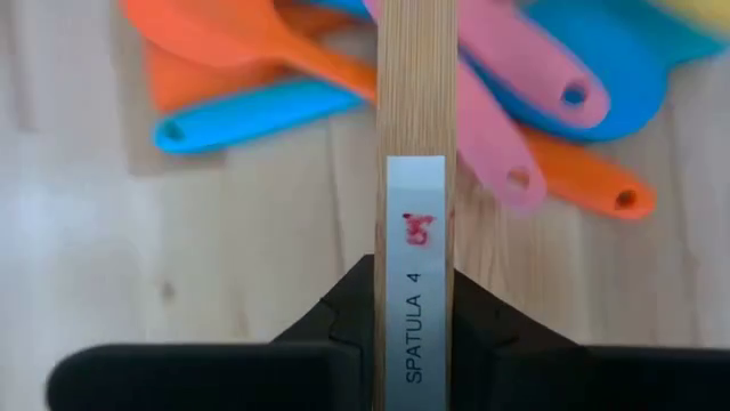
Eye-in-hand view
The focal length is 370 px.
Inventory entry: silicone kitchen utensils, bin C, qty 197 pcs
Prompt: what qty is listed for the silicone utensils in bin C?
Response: The listed quantity is 197 pcs.

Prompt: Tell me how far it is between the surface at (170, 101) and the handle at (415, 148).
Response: about 12.2 centimeters

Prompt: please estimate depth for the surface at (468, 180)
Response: about 13.7 centimeters

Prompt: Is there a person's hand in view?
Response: No, there's no hand in view.

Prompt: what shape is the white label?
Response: Long, narrow rectangle

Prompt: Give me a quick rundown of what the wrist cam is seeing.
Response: A black gripper is at the bottom of the frame, with a wooden stick in front of it carrying a white label that reads SPATULA 4 and has a red handwritten mark. Behind it, a blurry pile of orange, blue, pink and yellow utensils lies on a light wood surface.

